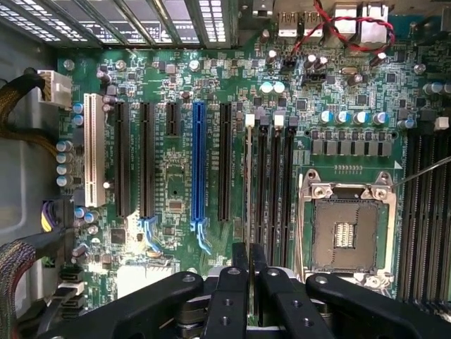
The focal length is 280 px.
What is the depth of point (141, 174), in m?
0.210
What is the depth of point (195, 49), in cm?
21.4
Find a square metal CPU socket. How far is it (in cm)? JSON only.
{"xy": [345, 231], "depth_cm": 21.6}
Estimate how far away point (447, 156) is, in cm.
20.8
